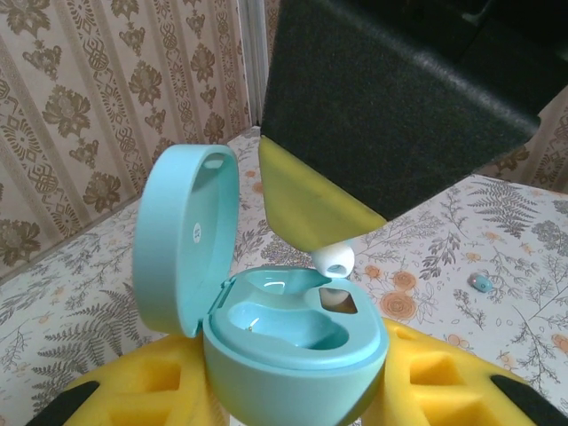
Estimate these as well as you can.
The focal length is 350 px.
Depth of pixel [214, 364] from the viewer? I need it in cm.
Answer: 6.3 cm.
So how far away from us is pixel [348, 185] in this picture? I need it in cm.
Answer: 7.6 cm.
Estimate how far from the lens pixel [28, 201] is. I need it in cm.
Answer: 47.9 cm.
